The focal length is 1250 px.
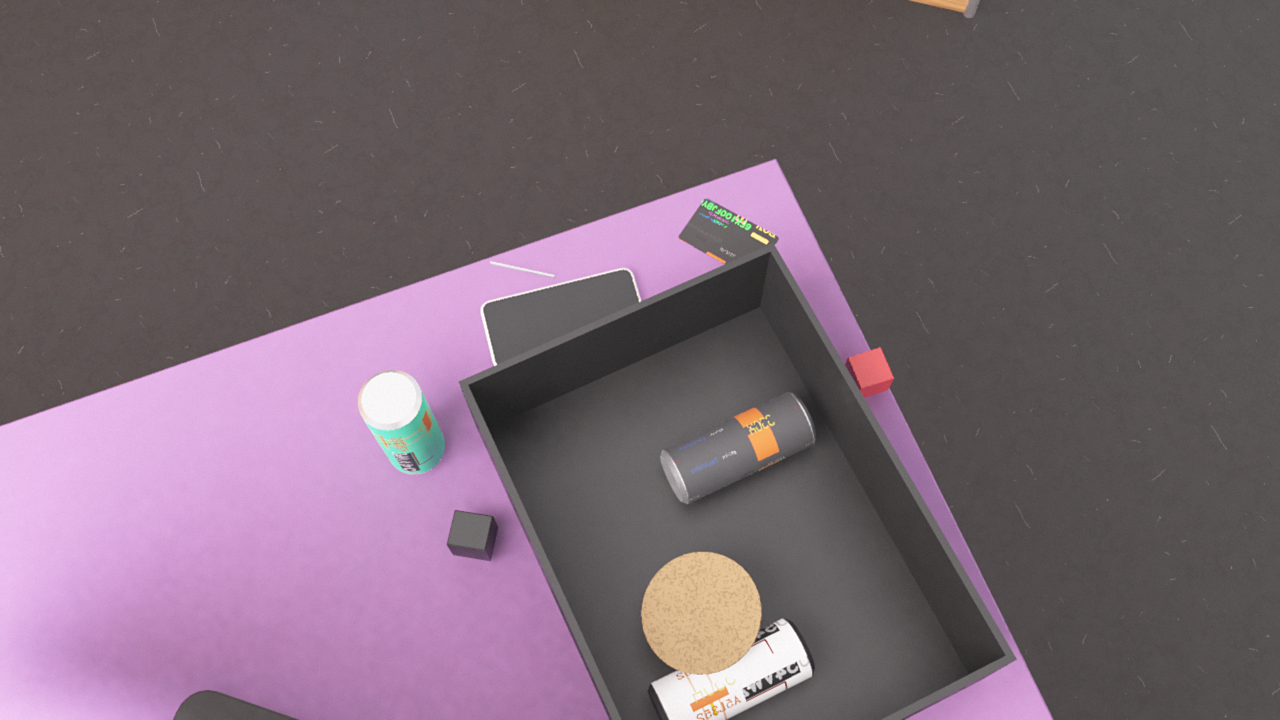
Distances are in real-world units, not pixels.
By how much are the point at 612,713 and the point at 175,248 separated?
1.610 metres

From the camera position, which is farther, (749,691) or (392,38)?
(392,38)

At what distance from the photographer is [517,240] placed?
2.259m

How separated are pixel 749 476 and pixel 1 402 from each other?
156.3 cm

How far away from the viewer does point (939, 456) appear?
82.60 inches

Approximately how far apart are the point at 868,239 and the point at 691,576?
1.315 metres

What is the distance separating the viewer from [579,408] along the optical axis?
46.09 inches

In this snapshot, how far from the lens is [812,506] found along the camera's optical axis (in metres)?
1.133

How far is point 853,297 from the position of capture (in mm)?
2210

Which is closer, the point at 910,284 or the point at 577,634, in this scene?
the point at 577,634

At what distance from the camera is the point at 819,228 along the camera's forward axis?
2.262m

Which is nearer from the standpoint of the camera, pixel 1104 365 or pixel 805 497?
pixel 805 497

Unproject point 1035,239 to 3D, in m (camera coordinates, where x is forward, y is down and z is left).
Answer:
(2.250, -0.216, -0.709)

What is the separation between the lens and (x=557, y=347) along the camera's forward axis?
1.072 meters

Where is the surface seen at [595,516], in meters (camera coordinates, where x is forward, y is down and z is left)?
(1.131, 0.141, 0.040)

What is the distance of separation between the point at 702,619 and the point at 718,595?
0.078 feet

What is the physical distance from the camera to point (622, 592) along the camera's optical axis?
1.105 metres
